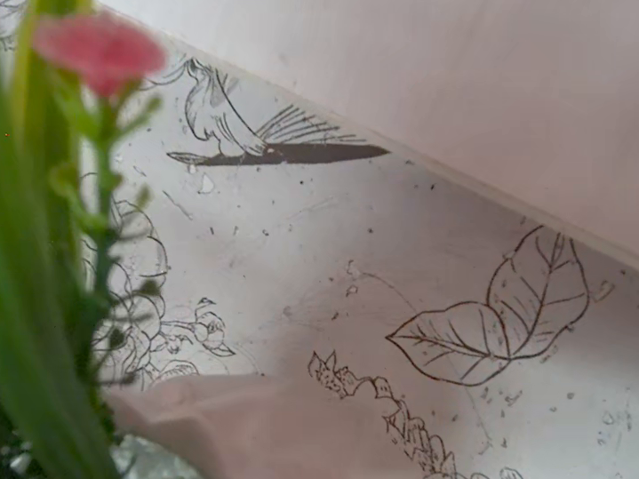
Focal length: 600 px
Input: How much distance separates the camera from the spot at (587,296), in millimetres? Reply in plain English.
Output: Roughly 183 mm from the viewpoint.
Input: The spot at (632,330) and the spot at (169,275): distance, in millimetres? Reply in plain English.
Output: Just about 171 mm.
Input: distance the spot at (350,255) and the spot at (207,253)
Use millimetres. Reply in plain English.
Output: Somewhere around 61 mm.
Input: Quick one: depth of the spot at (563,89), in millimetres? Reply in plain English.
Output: It's about 132 mm away.
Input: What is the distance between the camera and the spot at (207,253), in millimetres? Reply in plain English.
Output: Its depth is about 241 mm.
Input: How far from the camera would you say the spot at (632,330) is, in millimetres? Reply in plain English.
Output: Maybe 177 mm.
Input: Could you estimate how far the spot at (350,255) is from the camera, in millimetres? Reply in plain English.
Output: It's roughly 216 mm from the lens.
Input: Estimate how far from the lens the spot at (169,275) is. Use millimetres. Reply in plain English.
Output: Estimated at 247 mm.
